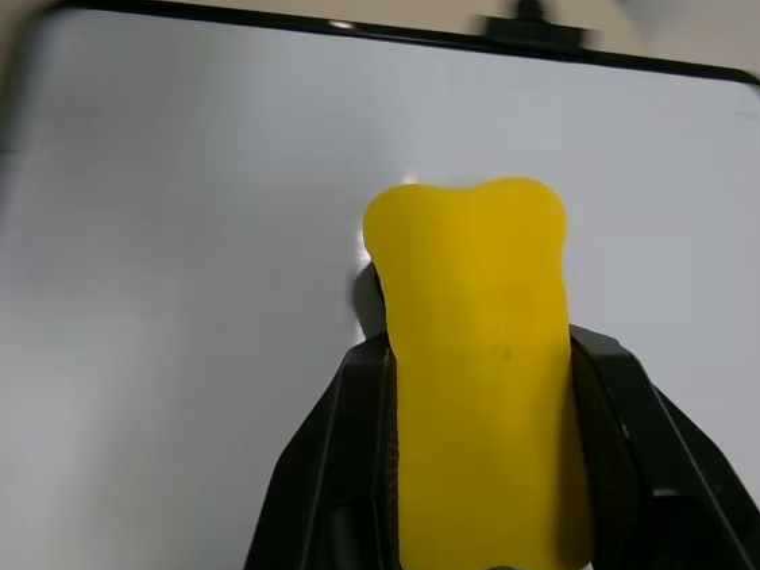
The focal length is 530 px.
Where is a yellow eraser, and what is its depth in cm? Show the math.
Position in the image: (493, 496)
Opposite edges: (462, 190), (492, 567)
Span in the image = √((492 - 462)² + (567 - 190)²) = 378 px
True span ≈ 6.1 cm
Depth = focal length × true span / span in the image = 530 × 6.1 / 378 = 8.6 cm
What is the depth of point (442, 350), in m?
0.09
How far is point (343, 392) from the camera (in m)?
0.08
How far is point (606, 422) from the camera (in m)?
0.07
